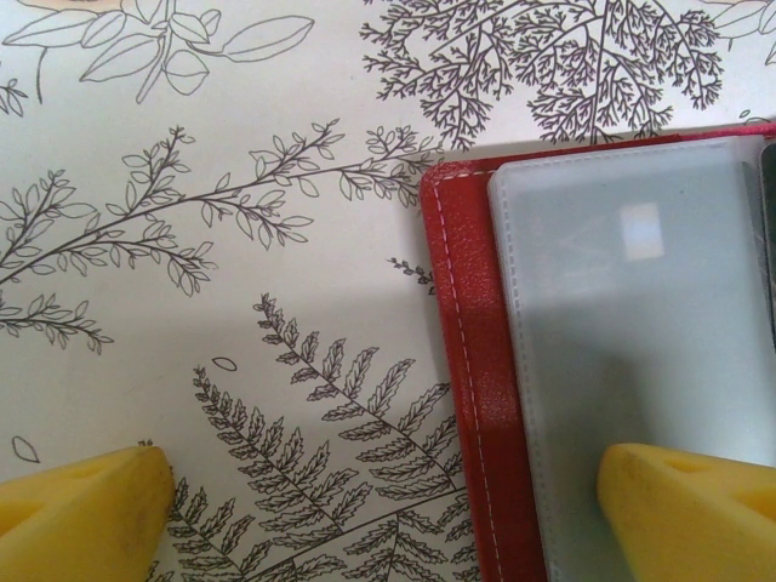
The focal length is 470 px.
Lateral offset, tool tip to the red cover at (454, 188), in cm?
right 1.1 centimeters
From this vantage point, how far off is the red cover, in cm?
9.6 centimeters
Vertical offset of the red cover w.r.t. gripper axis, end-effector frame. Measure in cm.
up 4.9 centimeters
